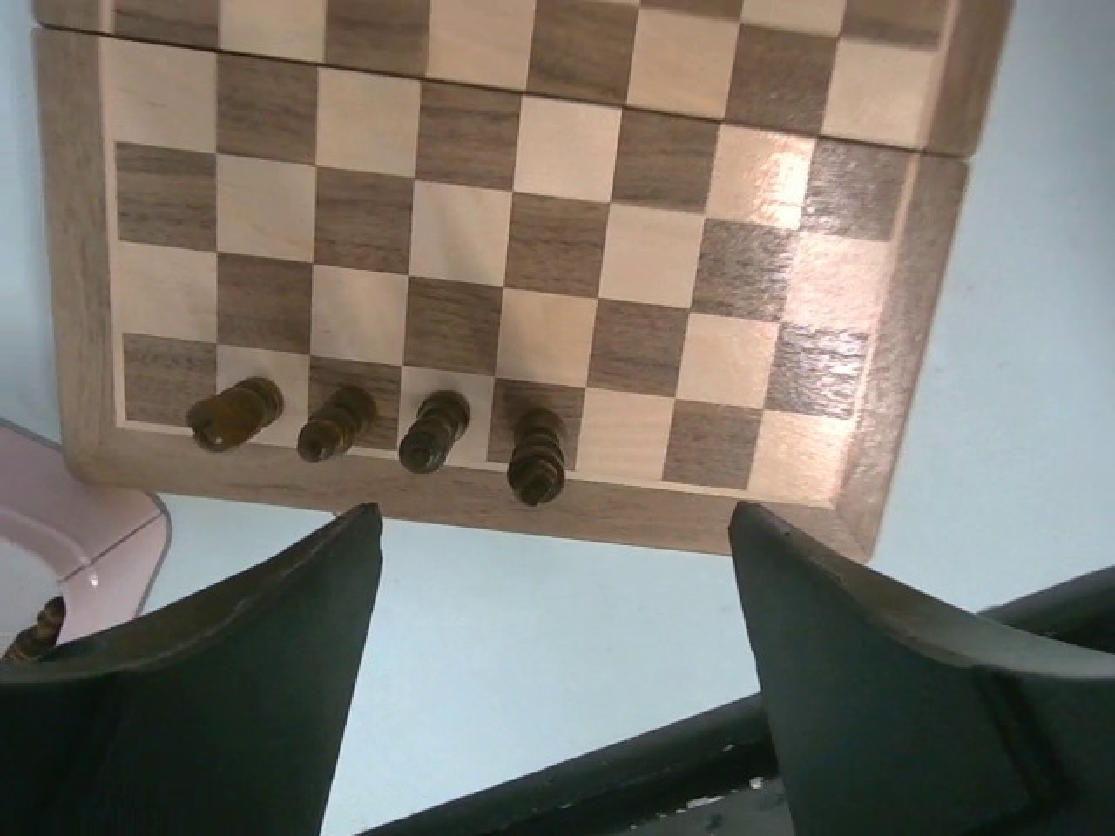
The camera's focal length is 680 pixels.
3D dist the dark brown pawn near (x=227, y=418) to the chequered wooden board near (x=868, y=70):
22cm
